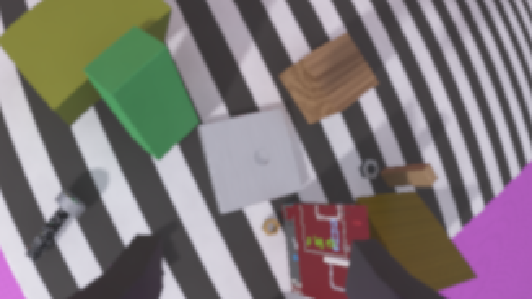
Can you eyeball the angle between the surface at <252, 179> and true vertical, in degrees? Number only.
90
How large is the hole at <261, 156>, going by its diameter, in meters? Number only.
0.014
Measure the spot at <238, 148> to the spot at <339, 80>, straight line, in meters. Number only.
0.096
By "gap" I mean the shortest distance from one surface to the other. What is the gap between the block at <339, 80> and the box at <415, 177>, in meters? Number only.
0.078
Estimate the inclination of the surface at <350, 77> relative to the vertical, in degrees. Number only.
90
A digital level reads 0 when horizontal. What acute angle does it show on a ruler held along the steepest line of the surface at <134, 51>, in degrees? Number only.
32
